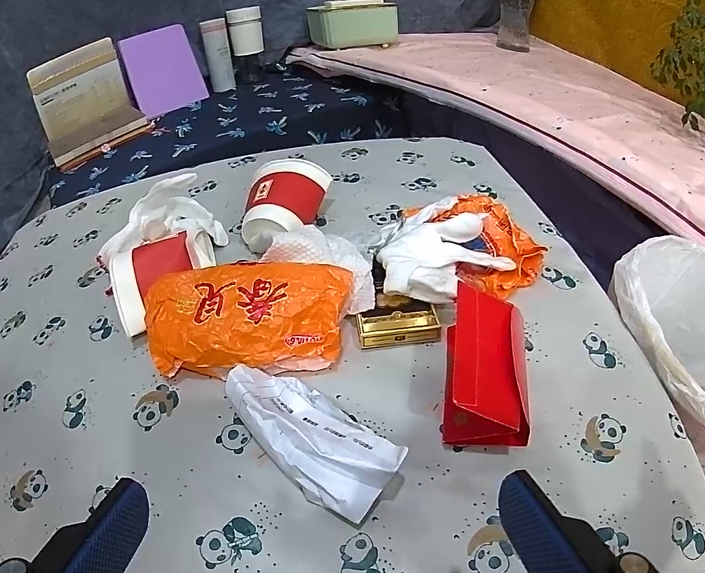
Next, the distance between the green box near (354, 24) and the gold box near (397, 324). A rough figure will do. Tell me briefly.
Close to 861mm.

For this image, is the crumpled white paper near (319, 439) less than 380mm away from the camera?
yes

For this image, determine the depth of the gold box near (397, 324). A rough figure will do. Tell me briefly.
Close to 285mm.

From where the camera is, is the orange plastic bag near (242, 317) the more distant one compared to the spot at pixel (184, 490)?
yes

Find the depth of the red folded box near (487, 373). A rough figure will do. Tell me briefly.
I'd say 223mm.

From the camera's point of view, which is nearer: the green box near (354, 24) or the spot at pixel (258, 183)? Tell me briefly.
The spot at pixel (258, 183) is nearer the lens.

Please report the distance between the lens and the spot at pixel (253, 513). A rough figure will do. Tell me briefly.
The depth is 206mm.

